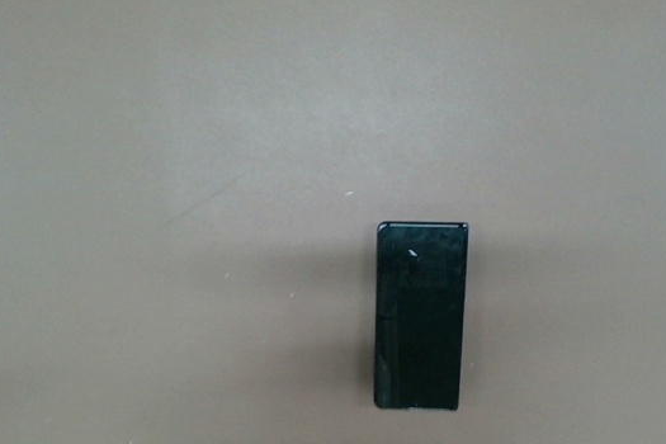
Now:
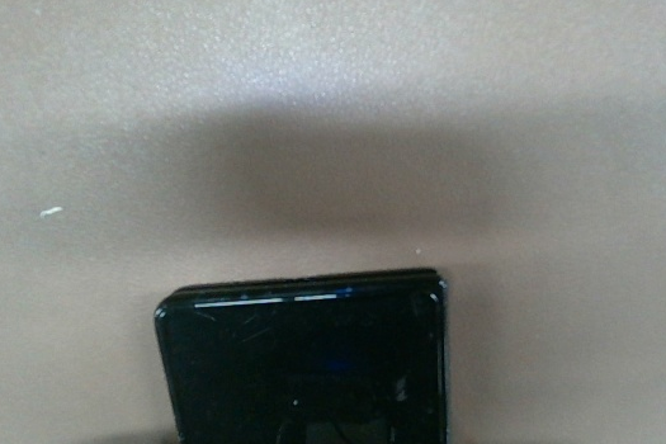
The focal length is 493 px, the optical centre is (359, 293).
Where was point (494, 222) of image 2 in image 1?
[482, 209]
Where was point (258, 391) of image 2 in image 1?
[404, 255]
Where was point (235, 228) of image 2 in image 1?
[402, 203]
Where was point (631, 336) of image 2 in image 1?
[527, 252]
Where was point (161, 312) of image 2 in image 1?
[382, 226]
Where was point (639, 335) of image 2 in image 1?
[530, 252]
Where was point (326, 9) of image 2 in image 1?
[439, 143]
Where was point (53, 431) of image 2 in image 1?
[327, 269]
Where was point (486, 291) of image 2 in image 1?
[479, 231]
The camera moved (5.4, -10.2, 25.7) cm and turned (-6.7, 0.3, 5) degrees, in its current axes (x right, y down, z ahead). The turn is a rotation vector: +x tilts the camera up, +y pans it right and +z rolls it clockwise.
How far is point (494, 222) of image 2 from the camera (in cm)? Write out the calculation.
In image 1: (482, 209)
Lens distortion: small
Corrected for the turn = (482, 209) rotated by (6.7, -0.3, -5) degrees = (472, 138)
Disparity in y = 138 - 222 = -84 px
Pixels from centre = 138 - 293 = -155 px
Depth = (focal length * move down - pixels from centre * move ahead) / disparity = (493 * (-10.2) - (-155) * 25.7) / (-84) = (-5028.6 - (-3983.5)) / (-84) = -1045.1 / (-84) = 12.4 cm
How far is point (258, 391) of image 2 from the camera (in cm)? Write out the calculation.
In image 1: (404, 255)
Lens distortion: small
Corrected for the turn = (404, 255) rotated by (6.7, -0.3, -5) degrees = (396, 193)
Disparity in y = 193 - 391 = -198 px
Pixels from centre = 193 - 293 = -100 px
Depth = (focal length * move down - pixels from centre * move ahead) / disparity = (493 * (-10.2) - (-100) * 25.7) / (-198) = (-5028.6 - (-2570)) / (-198) = -2458.6 / (-198) = 12.4 cm
